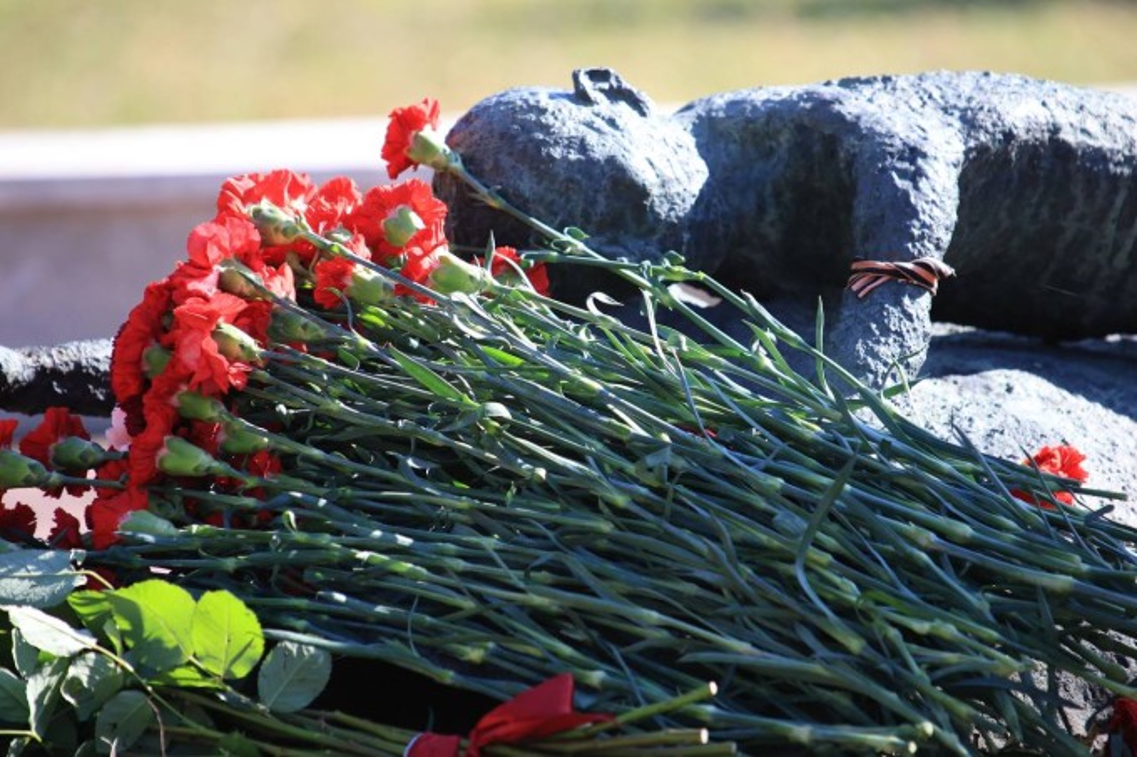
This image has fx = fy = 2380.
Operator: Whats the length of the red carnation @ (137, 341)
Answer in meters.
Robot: Roughly 0.070 m at its longest.
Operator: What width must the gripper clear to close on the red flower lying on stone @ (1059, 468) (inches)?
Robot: About 1.6 in.
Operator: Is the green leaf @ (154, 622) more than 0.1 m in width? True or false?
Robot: False.
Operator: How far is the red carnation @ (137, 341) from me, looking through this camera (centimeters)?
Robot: Its depth is about 126.9 cm.
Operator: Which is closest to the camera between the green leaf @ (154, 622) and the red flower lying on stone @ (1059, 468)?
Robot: The green leaf is nearer.
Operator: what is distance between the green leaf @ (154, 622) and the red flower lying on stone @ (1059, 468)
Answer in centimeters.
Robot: About 53.3 cm, straight-line.
